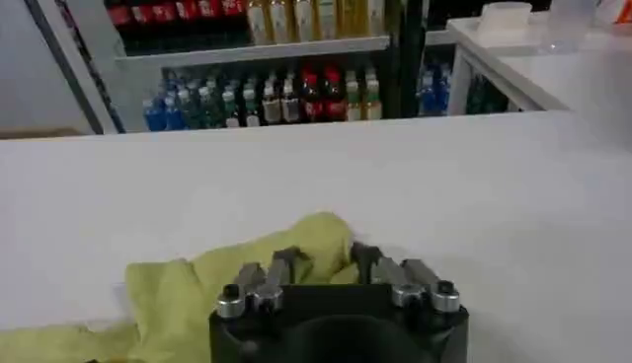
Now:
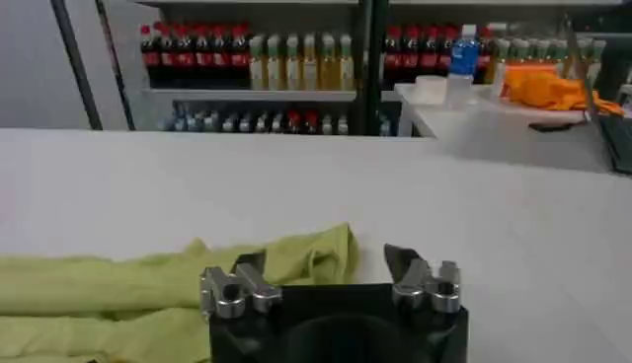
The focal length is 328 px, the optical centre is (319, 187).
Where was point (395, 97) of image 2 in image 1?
[447, 38]
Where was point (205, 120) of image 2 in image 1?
[201, 91]
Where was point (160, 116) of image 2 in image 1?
[145, 91]
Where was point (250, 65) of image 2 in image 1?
[248, 12]
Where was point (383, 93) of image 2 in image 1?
[429, 35]
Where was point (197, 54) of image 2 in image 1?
[178, 4]
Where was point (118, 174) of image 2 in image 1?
[17, 248]
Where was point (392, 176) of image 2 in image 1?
[542, 219]
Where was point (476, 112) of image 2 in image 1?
[597, 51]
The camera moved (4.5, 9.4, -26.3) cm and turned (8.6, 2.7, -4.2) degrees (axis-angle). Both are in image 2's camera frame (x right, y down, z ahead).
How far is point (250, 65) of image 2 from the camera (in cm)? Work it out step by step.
Match in image 1: (248, 12)
Lens distortion: small
Corrected for the turn = (248, 12) rotated by (-8.6, -2.7, 4.2) degrees = (247, 65)
Shift in x = 247 - 250 = -3 px, too small to triangulate
Depth ~ 131.2 cm
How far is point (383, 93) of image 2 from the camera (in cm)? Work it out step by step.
Match in image 1: (429, 35)
Lens distortion: small
Corrected for the turn = (429, 35) rotated by (-8.6, -2.7, 4.2) degrees = (415, 100)
Shift in x = 415 - 383 = 32 px
Pixels from centre = 415 - 319 = 96 px
Depth = (focal length * move right - pixels from centre * move ahead) / shift = (328 * 4.5 - 96 * (-26.3)) / 32 = (1476 - (-2524.8)) / 32 = 4000.8 / 32 = 125.0 cm
